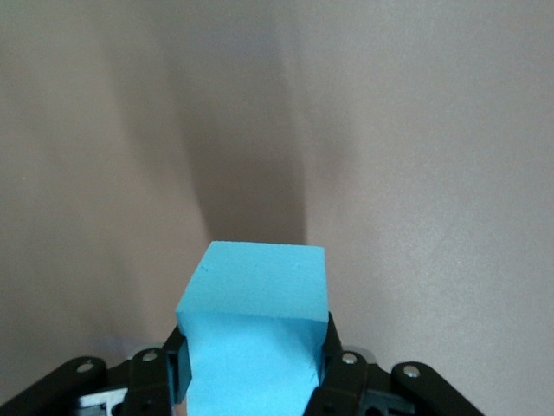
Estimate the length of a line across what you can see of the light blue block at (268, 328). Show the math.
True size ≈ 5.6 cm
Edge pixels: (180, 328), (325, 328)
Size in pixels = 325 - 180 = 145 px
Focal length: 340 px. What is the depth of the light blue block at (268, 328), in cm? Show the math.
Distance from the camera = focal length * true size / size in pixels = 340 * 5.6 / 145 = 13.1 cm
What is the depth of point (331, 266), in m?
0.22
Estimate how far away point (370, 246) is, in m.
0.21
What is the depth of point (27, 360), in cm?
31.0
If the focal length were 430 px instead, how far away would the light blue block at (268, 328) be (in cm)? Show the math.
Distance from the camera = focal length * true size / size in pixels = 430 * 5.6 / 145 = 16.6 cm
